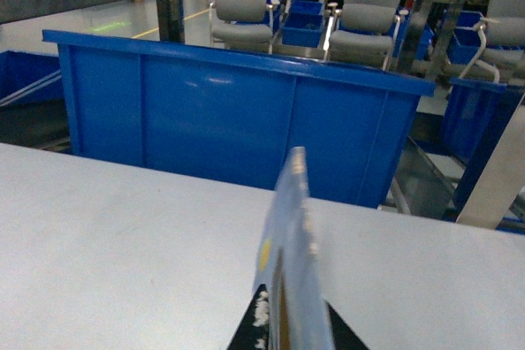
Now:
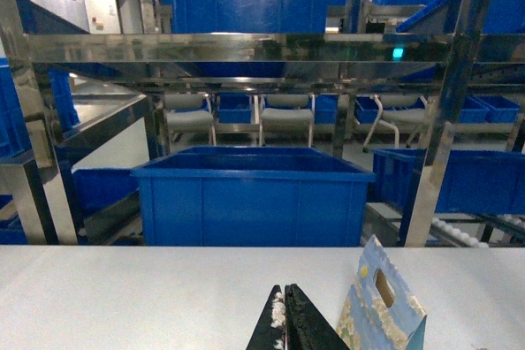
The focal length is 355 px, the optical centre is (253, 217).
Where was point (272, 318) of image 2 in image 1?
on the gripper
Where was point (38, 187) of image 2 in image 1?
out of view
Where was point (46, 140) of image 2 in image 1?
out of view
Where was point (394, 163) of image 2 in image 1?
[481, 97]
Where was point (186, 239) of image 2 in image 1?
[121, 153]
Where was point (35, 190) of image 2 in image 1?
out of view
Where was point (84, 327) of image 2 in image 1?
out of view
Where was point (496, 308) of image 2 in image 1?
out of view
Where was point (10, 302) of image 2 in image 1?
out of view
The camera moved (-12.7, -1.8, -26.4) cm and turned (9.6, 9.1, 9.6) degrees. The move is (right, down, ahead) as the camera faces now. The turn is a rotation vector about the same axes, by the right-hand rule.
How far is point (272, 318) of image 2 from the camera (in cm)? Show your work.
In image 1: it moves with the camera, so can't triangulate
Depth by eye: about 8.2 cm
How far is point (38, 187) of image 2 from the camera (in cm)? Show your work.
In image 1: out of view, so can't triangulate
Depth by eye: about 63.8 cm
